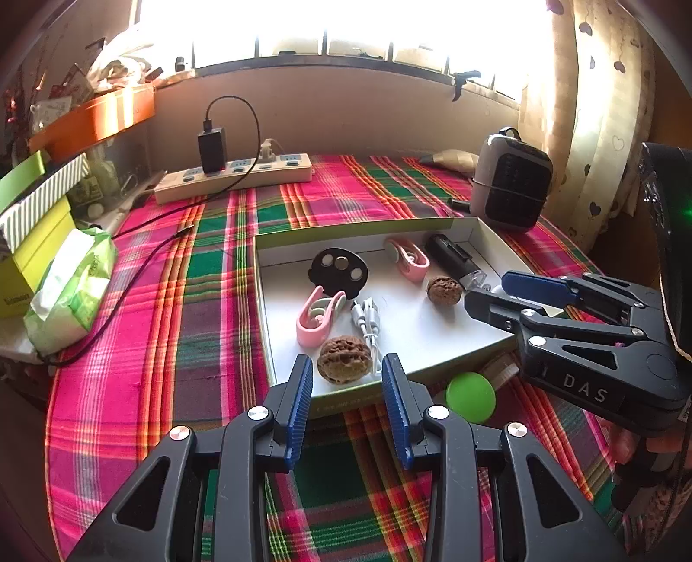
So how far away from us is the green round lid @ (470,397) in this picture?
13.1 cm
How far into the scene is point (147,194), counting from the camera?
35.2 cm
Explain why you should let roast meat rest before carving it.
Resting helps the meat hold on to its juices, so less runs out when it's cut.
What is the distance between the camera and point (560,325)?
9.0 cm
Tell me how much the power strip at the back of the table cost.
I can't tell what the power strip cost from a photo.
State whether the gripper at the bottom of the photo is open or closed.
it's open
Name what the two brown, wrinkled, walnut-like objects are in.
a shallow box with a white inside
